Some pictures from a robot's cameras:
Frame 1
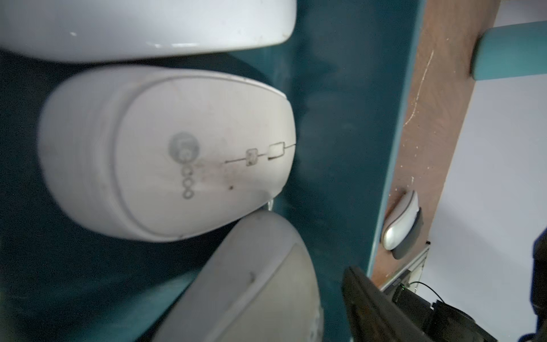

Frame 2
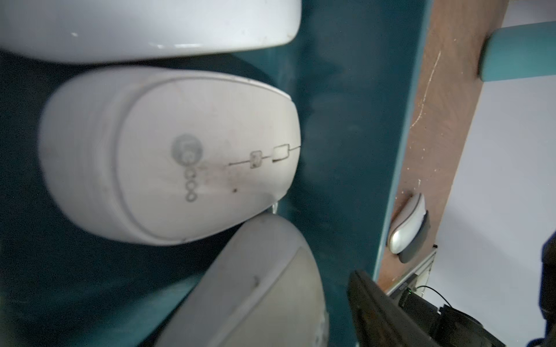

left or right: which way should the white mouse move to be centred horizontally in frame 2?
Right.

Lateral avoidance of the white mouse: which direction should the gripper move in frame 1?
Right.

